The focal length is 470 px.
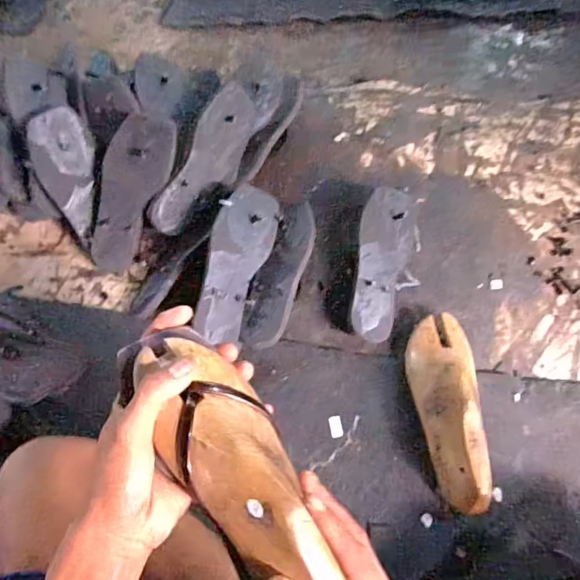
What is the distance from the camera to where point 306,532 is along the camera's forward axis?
0.281 m

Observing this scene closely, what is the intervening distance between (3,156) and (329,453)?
2.147 ft

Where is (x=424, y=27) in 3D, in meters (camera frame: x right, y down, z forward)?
(0.276, -0.537, 0.950)

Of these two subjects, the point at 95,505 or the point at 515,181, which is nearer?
the point at 95,505

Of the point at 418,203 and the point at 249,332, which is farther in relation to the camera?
the point at 418,203

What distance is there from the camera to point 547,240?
2.212ft

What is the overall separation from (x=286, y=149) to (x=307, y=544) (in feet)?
2.114

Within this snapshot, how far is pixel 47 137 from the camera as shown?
0.647 meters

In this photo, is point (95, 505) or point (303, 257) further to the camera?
point (303, 257)

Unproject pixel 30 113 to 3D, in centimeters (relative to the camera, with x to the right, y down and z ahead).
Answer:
(-35.6, -24.2, 63.7)

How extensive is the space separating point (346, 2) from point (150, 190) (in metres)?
0.674

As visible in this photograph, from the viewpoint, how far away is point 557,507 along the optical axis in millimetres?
508

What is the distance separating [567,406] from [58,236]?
778 mm

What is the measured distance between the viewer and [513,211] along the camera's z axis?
704 millimetres

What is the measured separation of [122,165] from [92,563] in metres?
0.500

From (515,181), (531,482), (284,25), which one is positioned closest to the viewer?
(531,482)

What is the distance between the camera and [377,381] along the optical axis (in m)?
0.594

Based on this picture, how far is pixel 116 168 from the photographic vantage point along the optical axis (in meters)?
0.642

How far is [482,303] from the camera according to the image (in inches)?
25.11

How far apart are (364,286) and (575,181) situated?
15.82 inches

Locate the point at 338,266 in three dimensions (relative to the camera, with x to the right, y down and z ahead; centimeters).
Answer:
(7.0, -3.4, 68.2)

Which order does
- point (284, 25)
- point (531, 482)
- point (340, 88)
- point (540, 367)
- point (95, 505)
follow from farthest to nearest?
point (284, 25) > point (340, 88) > point (540, 367) > point (531, 482) > point (95, 505)

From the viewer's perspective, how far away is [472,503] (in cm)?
47.4
